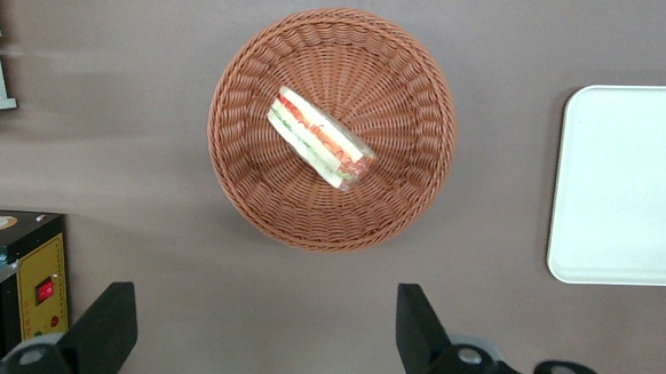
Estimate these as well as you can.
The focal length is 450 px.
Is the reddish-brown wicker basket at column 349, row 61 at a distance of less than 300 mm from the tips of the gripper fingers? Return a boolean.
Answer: false
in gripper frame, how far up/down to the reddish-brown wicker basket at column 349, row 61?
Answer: up: 94 mm
